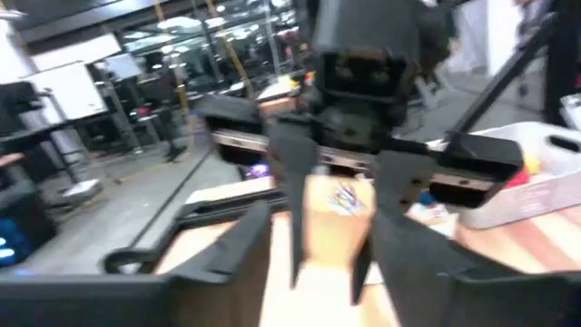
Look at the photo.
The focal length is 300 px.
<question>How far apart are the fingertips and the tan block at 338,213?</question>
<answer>13 millimetres from the fingertips.</answer>
